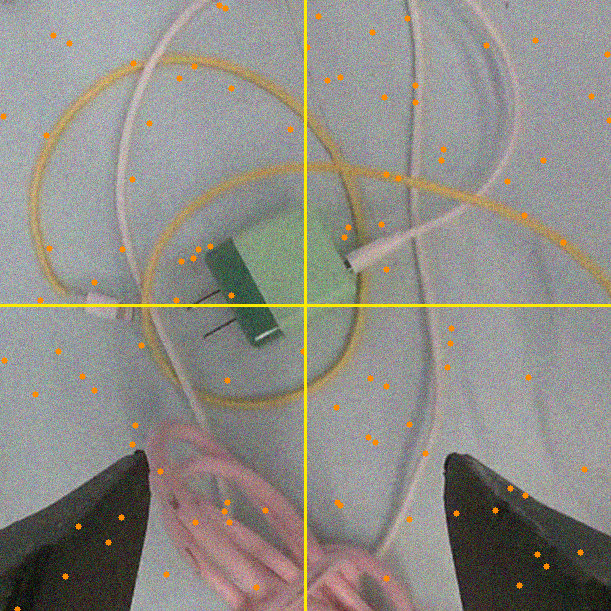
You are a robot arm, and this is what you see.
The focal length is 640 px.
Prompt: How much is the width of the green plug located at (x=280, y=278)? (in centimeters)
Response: Just about 4.5cm.

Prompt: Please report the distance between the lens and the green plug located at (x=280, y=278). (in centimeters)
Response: Around 23.5cm.

